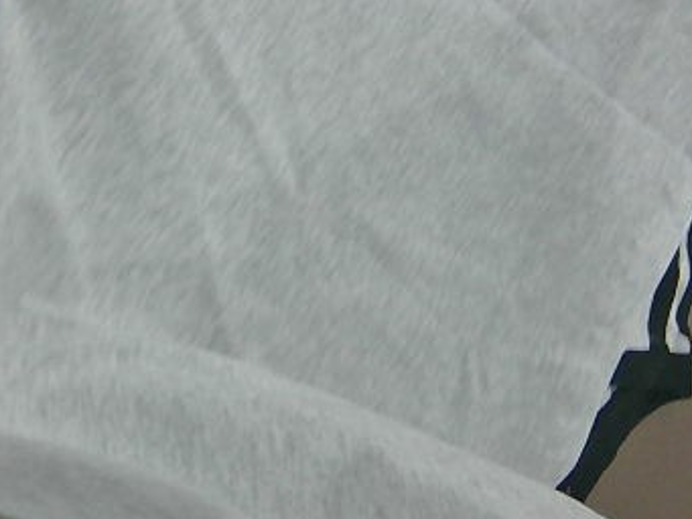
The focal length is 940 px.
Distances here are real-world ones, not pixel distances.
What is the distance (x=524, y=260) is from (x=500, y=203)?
29 mm

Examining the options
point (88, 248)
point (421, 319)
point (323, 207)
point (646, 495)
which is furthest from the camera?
point (646, 495)

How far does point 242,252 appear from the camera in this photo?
0.34 metres

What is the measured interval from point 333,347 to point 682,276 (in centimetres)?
20.6

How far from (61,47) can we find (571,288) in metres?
0.24

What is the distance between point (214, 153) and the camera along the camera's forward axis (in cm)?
32.6

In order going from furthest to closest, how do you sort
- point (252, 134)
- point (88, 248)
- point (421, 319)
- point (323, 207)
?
point (421, 319), point (323, 207), point (252, 134), point (88, 248)

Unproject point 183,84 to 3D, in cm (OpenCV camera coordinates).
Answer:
(-5.5, -6.0, 31.6)

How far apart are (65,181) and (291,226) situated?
8.8cm

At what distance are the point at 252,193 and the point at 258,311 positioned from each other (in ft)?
0.14

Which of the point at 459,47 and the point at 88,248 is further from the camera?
the point at 459,47

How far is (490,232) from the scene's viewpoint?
401mm

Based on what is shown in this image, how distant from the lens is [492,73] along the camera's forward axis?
1.277ft

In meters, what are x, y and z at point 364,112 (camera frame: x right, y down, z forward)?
(0.007, -0.057, 0.362)

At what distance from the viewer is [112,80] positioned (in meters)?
0.30

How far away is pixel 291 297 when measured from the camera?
35.3 centimetres

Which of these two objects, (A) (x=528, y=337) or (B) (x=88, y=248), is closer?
(B) (x=88, y=248)

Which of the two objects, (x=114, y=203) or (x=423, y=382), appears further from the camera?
(x=423, y=382)

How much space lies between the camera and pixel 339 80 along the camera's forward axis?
355mm

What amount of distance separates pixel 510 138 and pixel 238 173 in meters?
0.13

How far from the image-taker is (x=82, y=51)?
0.981ft

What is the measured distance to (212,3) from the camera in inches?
12.60

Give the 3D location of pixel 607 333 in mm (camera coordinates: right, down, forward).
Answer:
(119, 33, 444)
